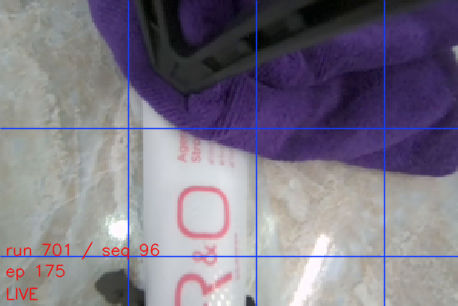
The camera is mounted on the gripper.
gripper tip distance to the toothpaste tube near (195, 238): 2.8 cm
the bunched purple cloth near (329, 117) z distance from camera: 10.4 cm
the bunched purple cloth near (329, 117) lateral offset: 4.6 cm right
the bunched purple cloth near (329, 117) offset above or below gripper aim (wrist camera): 4.6 cm up
